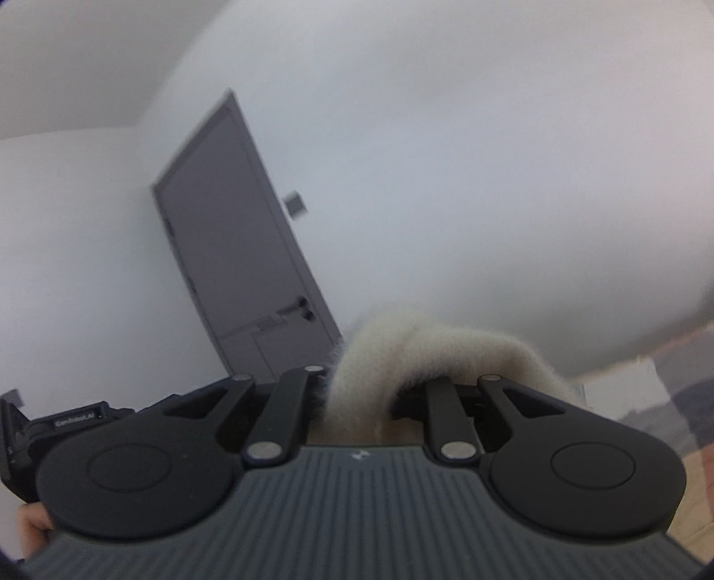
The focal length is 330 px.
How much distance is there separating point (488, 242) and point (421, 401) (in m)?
1.20

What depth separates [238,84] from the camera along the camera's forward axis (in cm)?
149.5

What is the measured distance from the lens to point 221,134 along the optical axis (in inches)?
65.23

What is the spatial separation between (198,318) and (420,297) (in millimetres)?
1562

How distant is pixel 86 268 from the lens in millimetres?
1512

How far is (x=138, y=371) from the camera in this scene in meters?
1.62

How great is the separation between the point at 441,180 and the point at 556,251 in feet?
1.65

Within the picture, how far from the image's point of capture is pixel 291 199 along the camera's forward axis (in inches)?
61.02

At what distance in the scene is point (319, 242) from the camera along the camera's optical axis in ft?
5.05

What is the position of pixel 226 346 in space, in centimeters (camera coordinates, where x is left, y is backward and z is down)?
(89.2, -206.5, 43.2)

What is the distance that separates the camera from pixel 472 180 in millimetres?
1157

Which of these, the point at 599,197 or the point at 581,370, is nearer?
the point at 599,197

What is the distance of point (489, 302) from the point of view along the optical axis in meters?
1.24

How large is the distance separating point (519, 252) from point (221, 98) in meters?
1.69

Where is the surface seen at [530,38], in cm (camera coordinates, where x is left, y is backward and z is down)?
(-61.7, -88.2, -89.2)

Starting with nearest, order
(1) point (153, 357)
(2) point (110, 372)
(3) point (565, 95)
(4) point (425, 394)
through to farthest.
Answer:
(4) point (425, 394) → (3) point (565, 95) → (2) point (110, 372) → (1) point (153, 357)

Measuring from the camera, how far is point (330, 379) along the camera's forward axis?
9.8cm

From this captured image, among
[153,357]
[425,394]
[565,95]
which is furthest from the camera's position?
[153,357]

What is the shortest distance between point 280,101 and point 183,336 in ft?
5.08

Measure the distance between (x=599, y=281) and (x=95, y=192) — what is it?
2765mm

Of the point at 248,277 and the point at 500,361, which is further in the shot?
the point at 248,277

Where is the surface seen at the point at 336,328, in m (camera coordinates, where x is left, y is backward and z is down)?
(0.125, -1.619, 0.229)

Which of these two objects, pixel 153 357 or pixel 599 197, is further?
pixel 153 357
